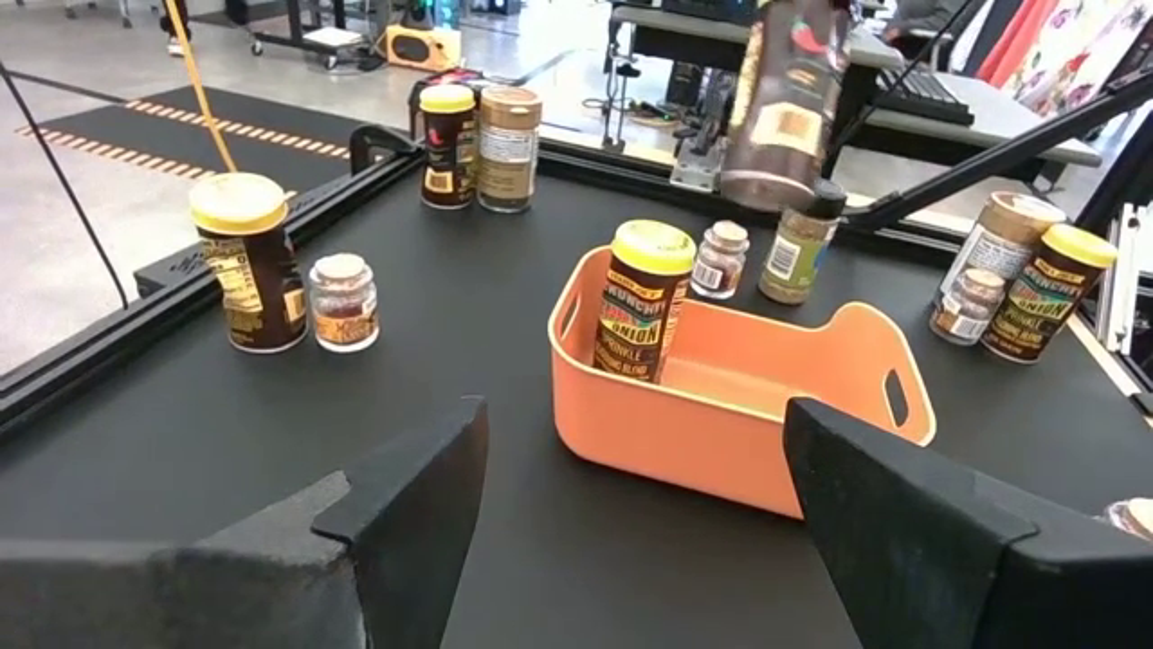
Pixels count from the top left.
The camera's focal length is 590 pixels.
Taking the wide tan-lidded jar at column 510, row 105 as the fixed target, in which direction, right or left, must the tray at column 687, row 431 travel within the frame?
Left

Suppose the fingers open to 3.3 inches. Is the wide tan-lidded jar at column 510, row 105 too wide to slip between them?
No

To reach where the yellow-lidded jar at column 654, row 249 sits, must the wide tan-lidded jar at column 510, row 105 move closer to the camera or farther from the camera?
Closer

